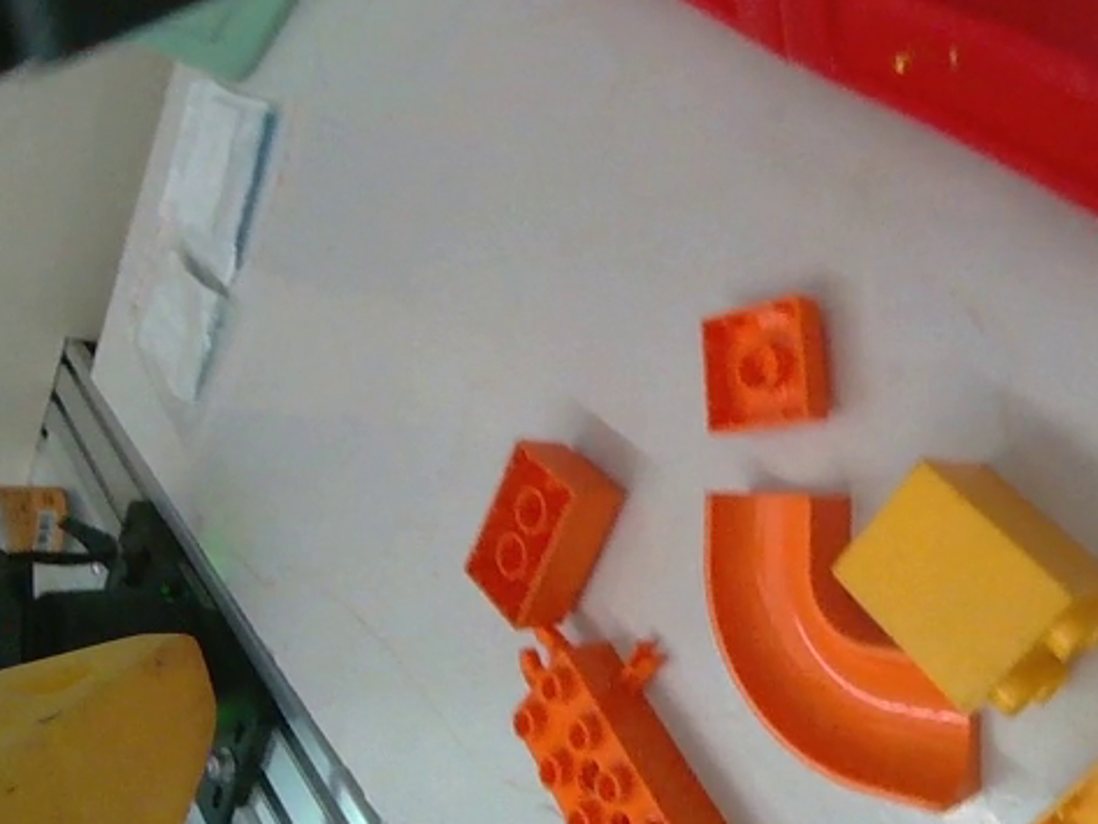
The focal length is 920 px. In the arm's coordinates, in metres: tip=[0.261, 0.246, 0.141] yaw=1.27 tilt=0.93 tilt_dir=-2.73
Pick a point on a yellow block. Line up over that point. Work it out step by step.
Yellow block: pixel (964, 572)
Where the gripper would land: (1011, 618)
Gap right in the image ≈ -0.009 m
Gap up in the image ≈ 0.009 m
Image right, in the arm's axes = (cos(yaw), sin(yaw)) = (cos(1.27), sin(1.27)) = (0.296, 0.955)
Image up, in the arm's axes = (-sin(yaw), cos(yaw)) = (-0.955, 0.296)
Move = gap right × image right + gap up × image up = -0.009 × (0.296, 0.955) + 0.009 × (-0.955, 0.296) = (-0.011, -0.006) m
Goal = tip + move = (0.261, 0.246) + (-0.011, -0.006) = (0.250, 0.240) m
Length of the move = √((-0.011)² + (-0.006)²) = 0.013 m
Already lined up (within 0.02 m)? 0.013 < 0.02, so yes
